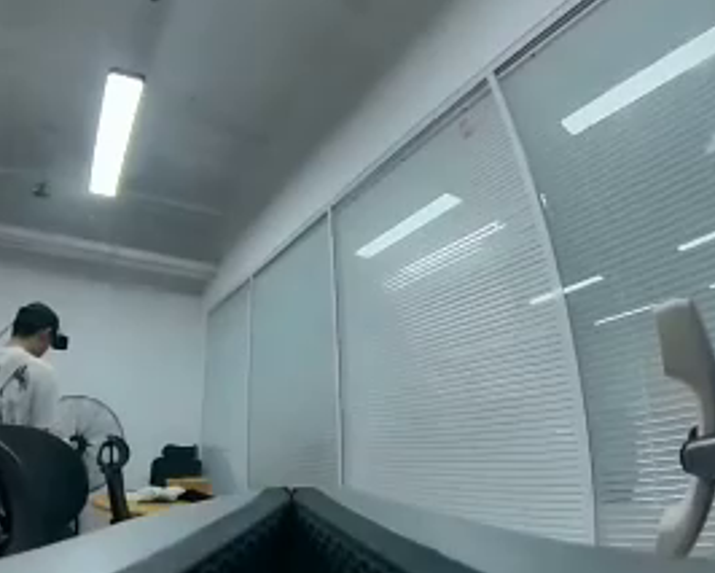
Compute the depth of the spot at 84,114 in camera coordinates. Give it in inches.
109 in
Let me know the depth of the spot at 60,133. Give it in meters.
2.90 m
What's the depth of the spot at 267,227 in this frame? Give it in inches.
116 in
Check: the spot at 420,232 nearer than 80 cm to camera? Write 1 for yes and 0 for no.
0
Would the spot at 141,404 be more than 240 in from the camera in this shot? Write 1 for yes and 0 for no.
0
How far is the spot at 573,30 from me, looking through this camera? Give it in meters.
1.18 m
